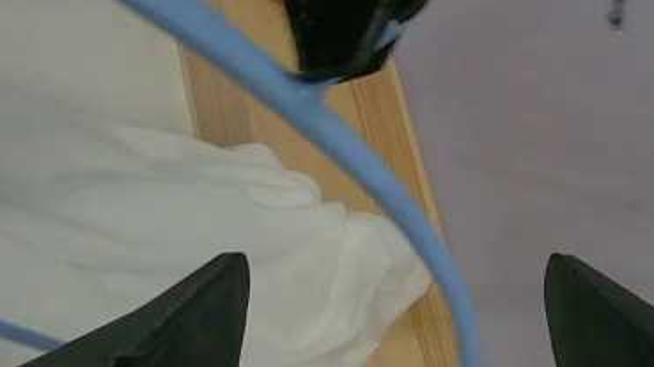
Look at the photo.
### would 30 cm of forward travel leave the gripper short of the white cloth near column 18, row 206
no

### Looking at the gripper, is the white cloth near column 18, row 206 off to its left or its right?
left

